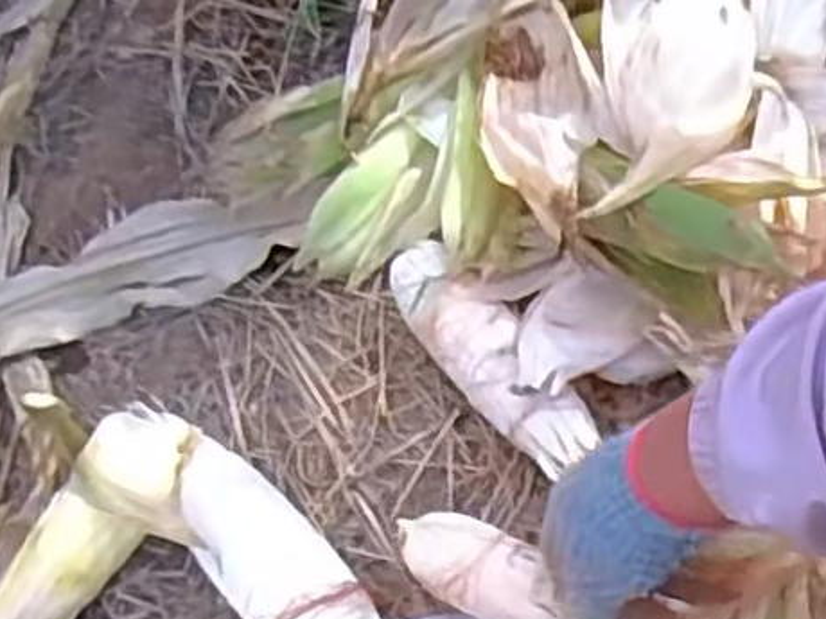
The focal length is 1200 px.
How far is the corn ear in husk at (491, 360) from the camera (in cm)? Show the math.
Opposite edges: (404, 250), (576, 460)
Actual size ≈ 18.5 cm
Size in pixels = √((576 − 404)² + (460 − 250)²) = 271 px
Distance from the camera = focal length × actual size / size in pixels = 1200 × 18.5 / 271 = 81.9 cm
